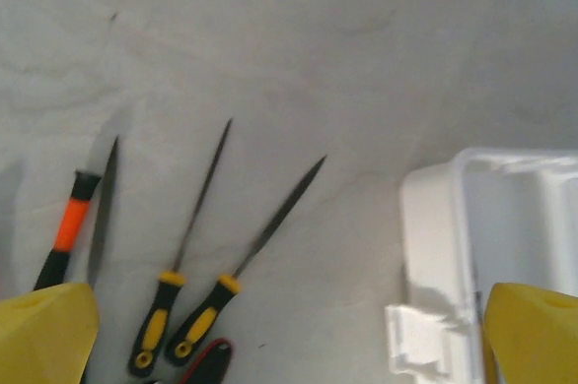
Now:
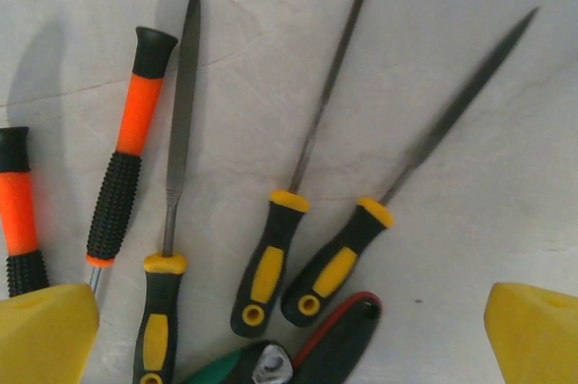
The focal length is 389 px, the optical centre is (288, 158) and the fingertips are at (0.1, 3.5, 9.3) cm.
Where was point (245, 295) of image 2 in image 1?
[138, 346]
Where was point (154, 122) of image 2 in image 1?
[81, 230]
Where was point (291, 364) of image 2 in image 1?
out of view
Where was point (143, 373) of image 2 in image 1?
out of view
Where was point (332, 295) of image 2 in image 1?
[199, 342]
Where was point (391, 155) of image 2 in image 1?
[239, 246]
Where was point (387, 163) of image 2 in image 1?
[236, 252]
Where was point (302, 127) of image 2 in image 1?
[182, 230]
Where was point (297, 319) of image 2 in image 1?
[174, 361]
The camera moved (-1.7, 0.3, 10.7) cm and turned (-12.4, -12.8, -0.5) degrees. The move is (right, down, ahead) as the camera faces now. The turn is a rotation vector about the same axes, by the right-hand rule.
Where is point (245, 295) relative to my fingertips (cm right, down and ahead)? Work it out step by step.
In image 1: (138, 346)
Lens distortion: small
With the camera's turn undone = (138, 346) rotated by (12.4, 12.8, 0.5) degrees = (238, 242)
Shift in y = 242 - 295 = -53 px
Pixels from centre = 242 - 158 = 84 px
Depth = (focal length · move down - pixels from centre · move ahead) / shift = (389 · 0.3 - 84 · 10.7) / (-53) = (116.7 - 898.8) / (-53) = -782.1 / (-53) = 14.8 cm
Right of the camera = (x - centre x) · depth / focal length = (245 - 288) · 14.8 / 389 = -1.6 cm
Down from the camera = (y - centre y) · depth / focal length = (295 - 158) · 14.8 / 389 = 5.2 cm
Offset = (right, down, depth) - fingertips = (-1.6, 5.2, 14.8) - (0.1, 3.5, 9.3) = (-1.7, 1.7, 5.5) cm
If I closed now, would that point be between the fingertips? no
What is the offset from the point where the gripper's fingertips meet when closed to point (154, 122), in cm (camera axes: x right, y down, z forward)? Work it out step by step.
In image 1: (81, 230)
Lens distortion: small
With the camera's turn undone = (81, 230) rotated by (12.4, 12.8, 0.5) degrees = (184, 141)
Shift in x = 184 - 154 = 30 px
Pixels from centre = 184 - 288 = -104 px
Depth = (focal length · move right - pixels from centre · move ahead) / shift = (389 · (-1.7) - (-104) · 10.7) / 30 = (-661.3 - (-1112.8)) / 30 = 451.5 / 30 = 15.1 cm
Right of the camera = (x - centre x) · depth / focal length = (154 - 288) · 15.1 / 389 = -5.2 cm
Down from the camera = (y - centre y) · depth / focal length = (122 - 158) · 15.1 / 389 = -1.4 cm
Offset = (right, down, depth) - fingertips = (-5.2, -1.4, 15.1) - (0.1, 3.5, 9.3) = (-5.3, -4.9, 5.8) cm
If I closed now, would that point be between the fingertips? no
